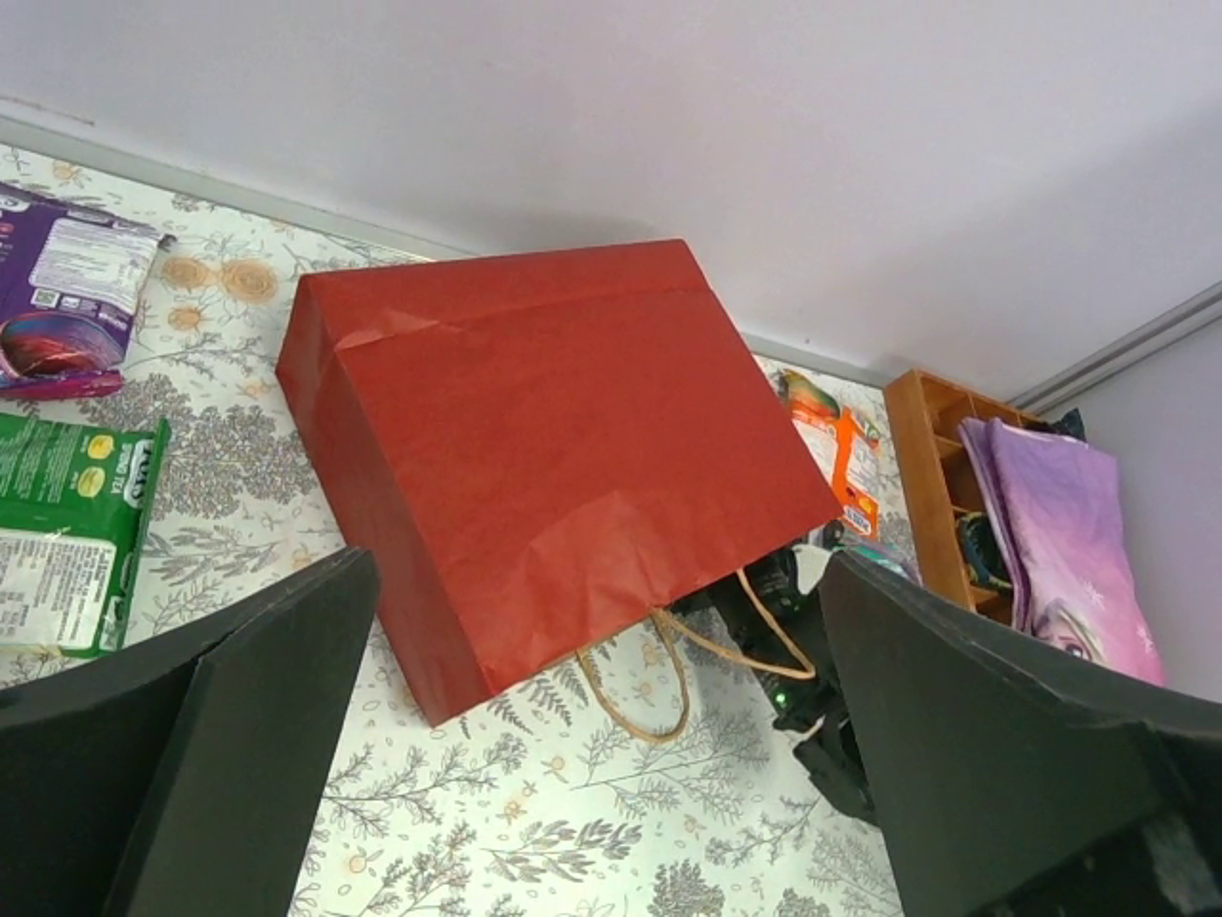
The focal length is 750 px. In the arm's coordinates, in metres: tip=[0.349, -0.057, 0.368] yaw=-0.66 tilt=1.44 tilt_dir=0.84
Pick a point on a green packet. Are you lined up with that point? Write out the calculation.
Green packet: pixel (79, 486)
Spot straight below the gripper: (309, 787)
Gap right in the picture ≈ -0.156 m
Gap up in the picture ≈ 0.140 m
Picture right, in the arm's axes = (cos(yaw), sin(yaw)) = (cos(-0.66), sin(-0.66)) = (0.790, -0.613)
Picture up, in the arm's axes = (-sin(yaw), cos(yaw)) = (0.613, 0.790)
Move = gap right × picture right + gap up × picture up = -0.156 × (0.790, -0.613) + 0.140 × (0.613, 0.790) = (-0.037, 0.206) m
Goal = tip + move = (0.349, -0.057) + (-0.037, 0.206) = (0.312, 0.149) m
Distance to move = √((-0.037)² + 0.206²) = 0.209 m
Lined up (within 0.02 m)? 0.209 ≥ 0.02, so no
